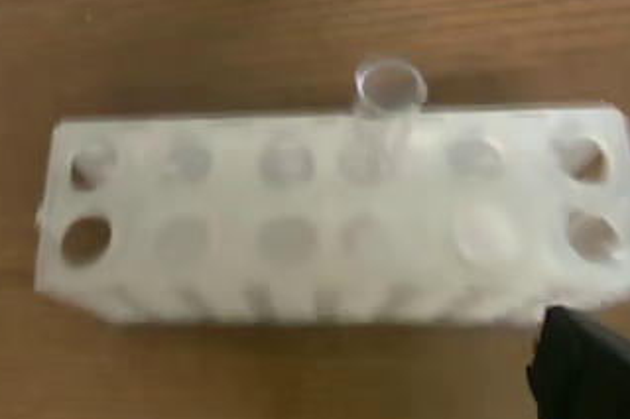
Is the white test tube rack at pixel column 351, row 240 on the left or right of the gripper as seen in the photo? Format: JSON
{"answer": "right"}
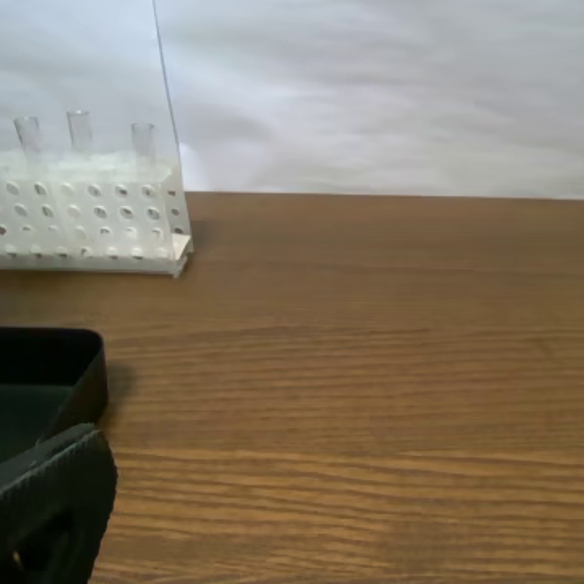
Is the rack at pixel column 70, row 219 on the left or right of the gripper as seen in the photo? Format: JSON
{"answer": "left"}
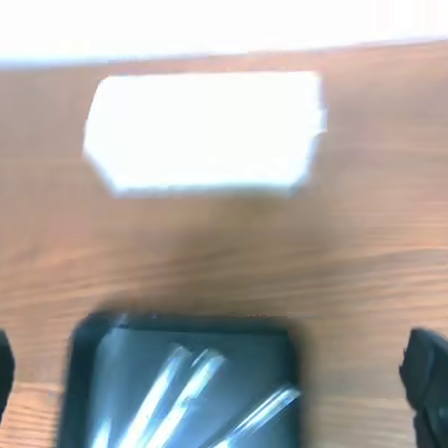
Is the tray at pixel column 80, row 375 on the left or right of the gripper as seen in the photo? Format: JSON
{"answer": "left"}
